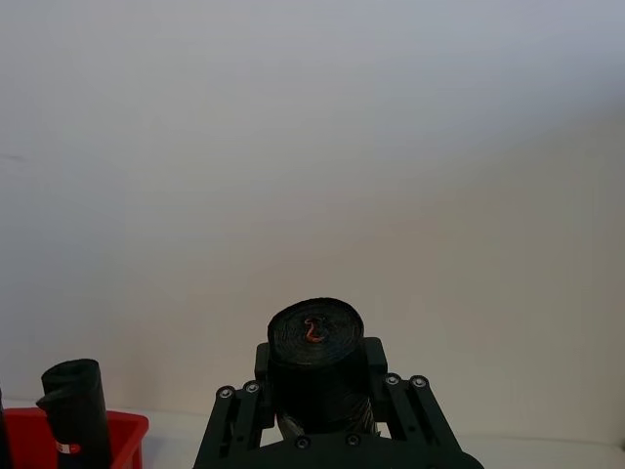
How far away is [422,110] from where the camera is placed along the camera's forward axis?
439 millimetres

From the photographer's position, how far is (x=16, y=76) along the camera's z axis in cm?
45.1

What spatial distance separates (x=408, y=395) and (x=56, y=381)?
351 mm

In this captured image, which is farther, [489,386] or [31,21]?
[489,386]

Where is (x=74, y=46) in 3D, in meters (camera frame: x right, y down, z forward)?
(-0.272, -0.218, 0.440)

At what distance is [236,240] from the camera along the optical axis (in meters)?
0.484

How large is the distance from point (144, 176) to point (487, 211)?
16.56 inches

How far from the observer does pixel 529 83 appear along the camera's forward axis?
42.7 cm

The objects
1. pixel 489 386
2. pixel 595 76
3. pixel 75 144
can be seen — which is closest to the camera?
pixel 595 76

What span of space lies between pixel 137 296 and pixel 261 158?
0.248 meters

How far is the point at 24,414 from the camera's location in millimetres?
436

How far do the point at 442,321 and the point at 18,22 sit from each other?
0.620 metres

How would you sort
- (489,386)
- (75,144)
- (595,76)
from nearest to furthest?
1. (595,76)
2. (75,144)
3. (489,386)

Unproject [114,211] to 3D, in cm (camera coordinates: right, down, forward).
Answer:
(-24.7, -2.9, 48.3)

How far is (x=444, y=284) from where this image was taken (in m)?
0.485

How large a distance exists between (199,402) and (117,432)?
5.08 inches

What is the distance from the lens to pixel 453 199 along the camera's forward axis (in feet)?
1.509

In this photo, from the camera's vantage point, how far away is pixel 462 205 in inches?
18.17

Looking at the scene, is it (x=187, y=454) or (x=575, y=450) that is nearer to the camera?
(x=187, y=454)

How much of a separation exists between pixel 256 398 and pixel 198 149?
37.8 cm

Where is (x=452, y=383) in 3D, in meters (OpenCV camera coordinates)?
(0.191, 0.201, 0.516)

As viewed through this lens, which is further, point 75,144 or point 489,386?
point 489,386

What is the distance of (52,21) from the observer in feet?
1.425
